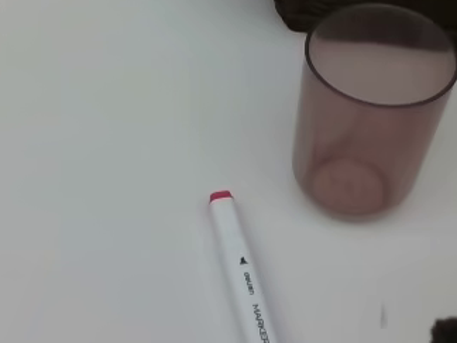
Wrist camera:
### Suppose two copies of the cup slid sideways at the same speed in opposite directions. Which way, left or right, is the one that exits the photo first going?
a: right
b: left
a

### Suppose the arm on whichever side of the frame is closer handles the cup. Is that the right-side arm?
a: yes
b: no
a

